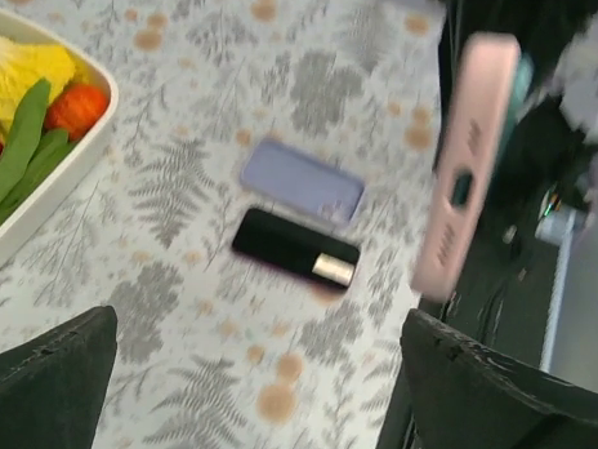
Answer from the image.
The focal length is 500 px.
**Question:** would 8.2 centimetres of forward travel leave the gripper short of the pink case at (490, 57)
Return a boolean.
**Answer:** False

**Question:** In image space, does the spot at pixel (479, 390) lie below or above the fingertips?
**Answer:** Below

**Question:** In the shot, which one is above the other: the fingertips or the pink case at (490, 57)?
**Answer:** The pink case at (490, 57)

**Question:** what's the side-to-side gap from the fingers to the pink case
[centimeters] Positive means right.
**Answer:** +5.8

